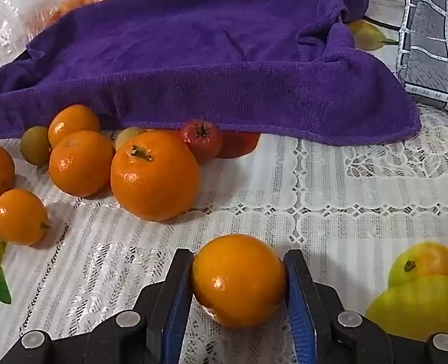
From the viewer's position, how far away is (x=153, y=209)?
0.14m

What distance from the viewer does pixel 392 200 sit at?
13.6 centimetres

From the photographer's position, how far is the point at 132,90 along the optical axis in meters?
0.19

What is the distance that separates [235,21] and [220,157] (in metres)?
0.18

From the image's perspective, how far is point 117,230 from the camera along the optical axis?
15.5cm

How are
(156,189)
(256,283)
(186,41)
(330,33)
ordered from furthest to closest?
(186,41)
(330,33)
(156,189)
(256,283)

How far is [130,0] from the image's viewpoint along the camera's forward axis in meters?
0.33

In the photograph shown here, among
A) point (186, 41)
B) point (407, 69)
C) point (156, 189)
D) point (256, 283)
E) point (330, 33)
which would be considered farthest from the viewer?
point (186, 41)

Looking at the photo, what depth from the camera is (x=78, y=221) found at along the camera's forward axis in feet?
0.54

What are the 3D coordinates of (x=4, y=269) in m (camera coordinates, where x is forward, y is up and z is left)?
(0.149, -0.051, 0.128)

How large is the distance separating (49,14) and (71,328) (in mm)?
472

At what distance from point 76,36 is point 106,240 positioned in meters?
0.32

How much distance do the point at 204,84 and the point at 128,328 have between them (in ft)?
0.45

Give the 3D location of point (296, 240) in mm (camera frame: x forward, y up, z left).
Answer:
(134, -25, -31)

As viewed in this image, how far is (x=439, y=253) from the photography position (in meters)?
0.11

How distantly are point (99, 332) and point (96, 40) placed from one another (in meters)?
0.35

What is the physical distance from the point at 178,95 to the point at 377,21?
0.22 metres

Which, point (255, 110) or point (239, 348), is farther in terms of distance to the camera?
point (255, 110)

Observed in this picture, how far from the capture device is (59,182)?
0.16 meters

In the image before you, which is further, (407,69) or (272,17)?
(272,17)

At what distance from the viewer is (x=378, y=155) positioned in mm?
156

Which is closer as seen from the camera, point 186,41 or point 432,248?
point 432,248

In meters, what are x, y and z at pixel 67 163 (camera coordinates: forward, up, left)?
(0.158, 0.010, 0.084)
